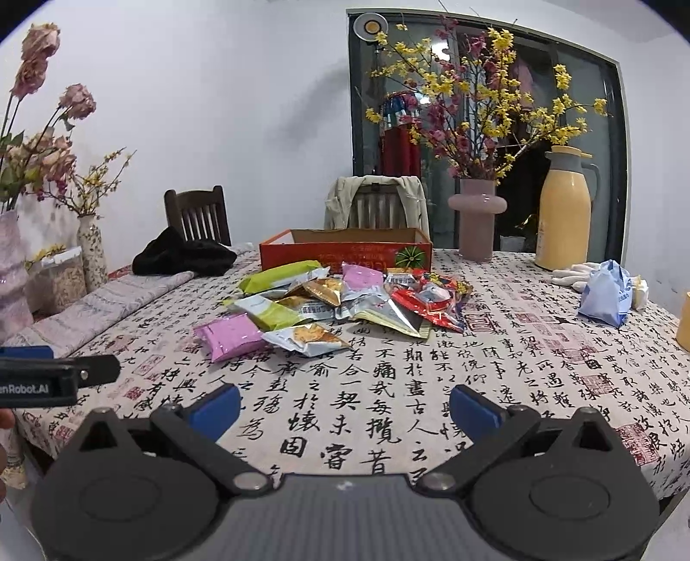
How far away from the viewer does pixel <601, 253> sit? Tell me briefly.
Close to 2.05 m.
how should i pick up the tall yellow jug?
by its handle, keeping it upright
Seen from the camera, which is farther off, pixel <296, 37> or the open red cardboard box at <345, 253>? Tell me briefly.
Pixel <296, 37> is deeper.
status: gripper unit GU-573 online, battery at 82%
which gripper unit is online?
GU-573
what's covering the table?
it's a light cloth printed with black chinese characters and red stamp-like marks.
Can you tell how far pixel <201, 162> is from the camera? Tell me briefly.
I'd estimate 1.21 m.
What depth does the camera see pixel <604, 278> at? Tell me briefly.
0.36 m.
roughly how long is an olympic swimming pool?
an olympic pool is 50 metres long.
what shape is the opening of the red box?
rectangular
